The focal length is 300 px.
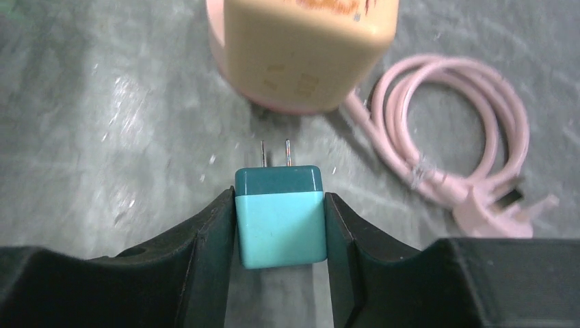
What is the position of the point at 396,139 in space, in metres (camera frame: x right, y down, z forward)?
(0.060, -0.014, 0.178)

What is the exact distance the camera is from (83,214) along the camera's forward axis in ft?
0.461

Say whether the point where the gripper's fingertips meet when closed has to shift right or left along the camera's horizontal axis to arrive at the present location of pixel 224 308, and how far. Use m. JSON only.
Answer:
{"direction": "left", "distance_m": 0.022}

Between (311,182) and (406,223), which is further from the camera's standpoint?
(406,223)

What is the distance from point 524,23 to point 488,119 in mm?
106

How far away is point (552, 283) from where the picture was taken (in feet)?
0.103

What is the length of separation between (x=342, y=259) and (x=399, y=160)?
95mm

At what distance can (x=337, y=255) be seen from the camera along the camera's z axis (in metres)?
0.103

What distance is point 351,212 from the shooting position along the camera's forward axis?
4.44 inches

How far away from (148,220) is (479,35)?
0.258m

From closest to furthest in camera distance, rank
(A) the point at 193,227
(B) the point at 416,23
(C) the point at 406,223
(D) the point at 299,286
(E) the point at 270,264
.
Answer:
(A) the point at 193,227, (E) the point at 270,264, (D) the point at 299,286, (C) the point at 406,223, (B) the point at 416,23

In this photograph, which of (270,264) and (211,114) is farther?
(211,114)

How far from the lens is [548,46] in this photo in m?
0.237

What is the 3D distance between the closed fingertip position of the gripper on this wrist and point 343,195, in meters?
0.039

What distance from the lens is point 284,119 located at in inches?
6.82

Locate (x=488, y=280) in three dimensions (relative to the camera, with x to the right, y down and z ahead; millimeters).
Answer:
(21, 13, 32)

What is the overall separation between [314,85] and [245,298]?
0.107 m

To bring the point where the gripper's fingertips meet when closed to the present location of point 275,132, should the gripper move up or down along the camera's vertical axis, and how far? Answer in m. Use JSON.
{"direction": "up", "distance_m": 0.036}

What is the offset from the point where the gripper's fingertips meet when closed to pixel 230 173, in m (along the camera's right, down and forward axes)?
(-0.029, -0.013, 0.010)

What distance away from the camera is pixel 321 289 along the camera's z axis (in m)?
0.155

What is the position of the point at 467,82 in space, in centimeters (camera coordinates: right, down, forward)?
(11.9, -5.5, 20.3)

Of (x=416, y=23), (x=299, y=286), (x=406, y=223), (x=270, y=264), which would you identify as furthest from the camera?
(x=416, y=23)

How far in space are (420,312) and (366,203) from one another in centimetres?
12.8

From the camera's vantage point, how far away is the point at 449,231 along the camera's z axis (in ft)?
0.587

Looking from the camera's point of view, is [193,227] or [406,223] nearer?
[193,227]

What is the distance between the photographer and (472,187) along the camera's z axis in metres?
0.161
